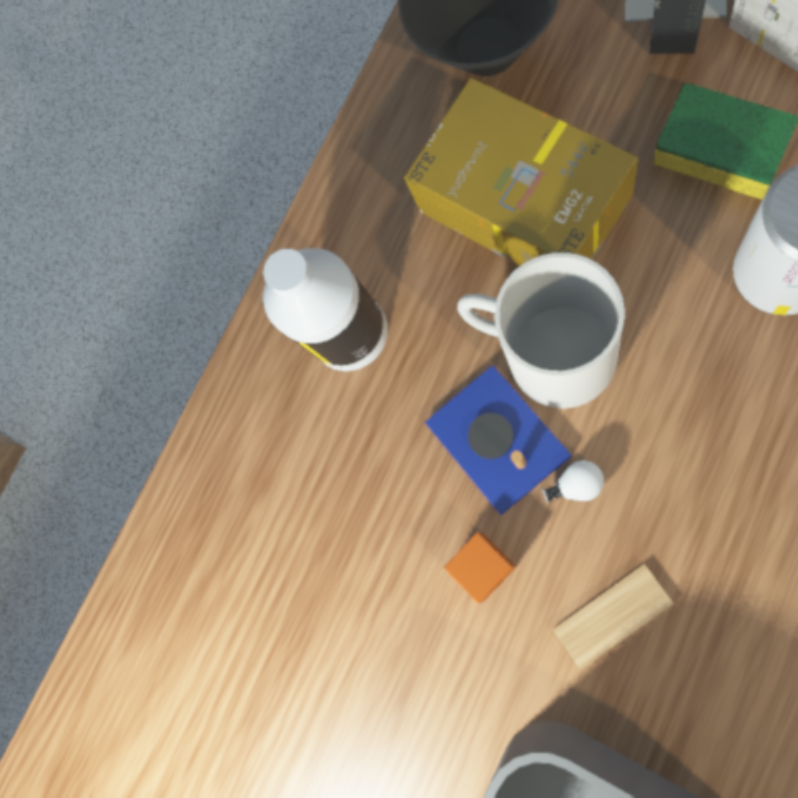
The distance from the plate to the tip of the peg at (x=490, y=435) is 7 mm.
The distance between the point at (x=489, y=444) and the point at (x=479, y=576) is 101 mm.
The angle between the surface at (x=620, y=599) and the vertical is 90°.
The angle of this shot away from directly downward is 18°.
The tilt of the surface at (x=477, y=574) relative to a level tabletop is 0°.
